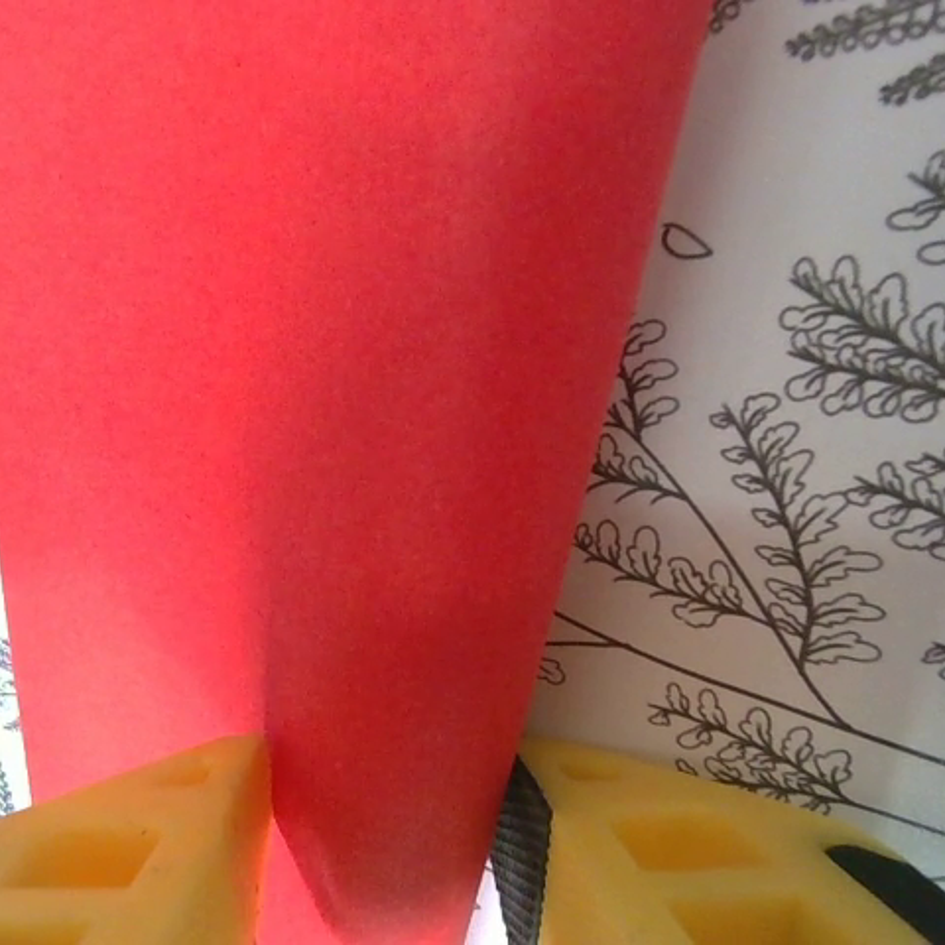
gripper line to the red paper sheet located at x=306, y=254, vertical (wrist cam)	up 5.9 cm
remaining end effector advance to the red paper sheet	0.6 cm
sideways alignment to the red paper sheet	left 0.8 cm
